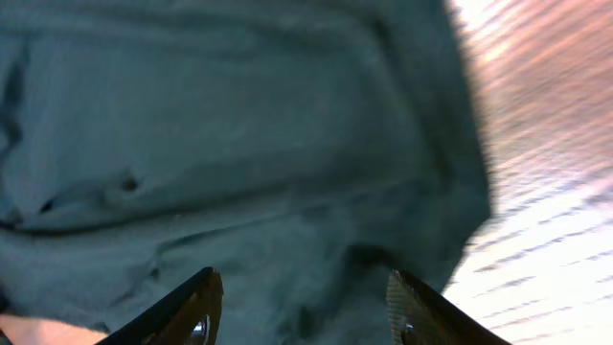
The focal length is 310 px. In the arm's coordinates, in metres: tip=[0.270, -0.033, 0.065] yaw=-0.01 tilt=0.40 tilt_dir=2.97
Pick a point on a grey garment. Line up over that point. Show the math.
Grey garment: at (239, 135)
Spot straight below the gripper: (361, 189)
Gap right in the image ≈ -0.075 m
Gap up in the image ≈ 0.020 m
Image right, in the arm's axes = (cos(yaw), sin(yaw)) = (cos(-0.01), sin(-0.01)) = (1.000, -0.010)
Image up, in the arm's axes = (-sin(yaw), cos(yaw)) = (0.010, 1.000)
Move = gap right × image right + gap up × image up = -0.075 × (1.000, -0.010) + 0.020 × (0.010, 1.000) = (-0.075, 0.021) m
Goal = tip + move = (0.270, -0.033) + (-0.075, 0.021) = (0.195, -0.012) m
Length of the move = √((-0.075)² + 0.021²) = 0.078 m
Lined up already (within 0.02 m)? 0.078 ≥ 0.02, so no
